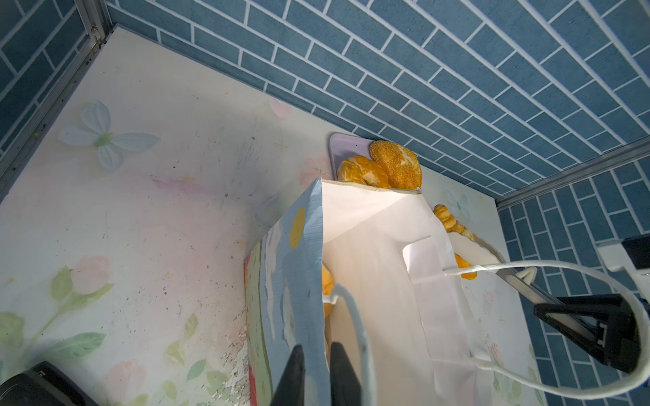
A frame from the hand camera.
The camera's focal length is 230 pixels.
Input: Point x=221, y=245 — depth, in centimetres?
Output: 36.4 centimetres or so.
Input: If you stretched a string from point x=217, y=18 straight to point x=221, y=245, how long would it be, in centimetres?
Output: Roughly 37.8 centimetres in a straight line.
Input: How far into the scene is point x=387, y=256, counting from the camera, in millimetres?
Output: Depth: 242 millimetres.
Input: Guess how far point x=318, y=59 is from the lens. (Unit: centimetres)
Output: That's 45.3 centimetres.
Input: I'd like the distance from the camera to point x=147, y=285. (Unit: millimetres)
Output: Around 306 millimetres.
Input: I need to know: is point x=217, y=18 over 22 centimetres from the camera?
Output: yes
